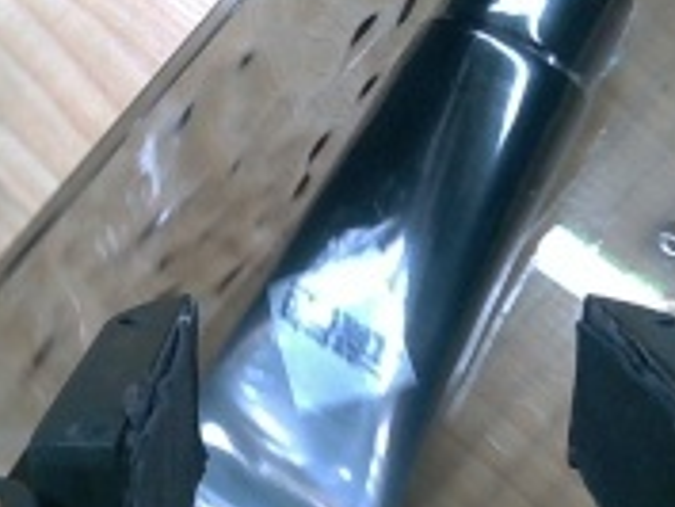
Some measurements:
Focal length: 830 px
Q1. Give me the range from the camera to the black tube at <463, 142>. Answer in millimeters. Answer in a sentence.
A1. Its depth is about 170 mm.

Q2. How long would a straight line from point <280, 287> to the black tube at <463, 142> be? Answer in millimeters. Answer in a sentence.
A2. My estimate is 48 mm.

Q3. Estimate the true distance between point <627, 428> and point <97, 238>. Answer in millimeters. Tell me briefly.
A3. Approximately 104 mm.

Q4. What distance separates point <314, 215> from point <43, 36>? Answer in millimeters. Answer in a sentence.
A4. I'd say 116 mm.

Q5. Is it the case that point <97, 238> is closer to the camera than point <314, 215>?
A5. Yep

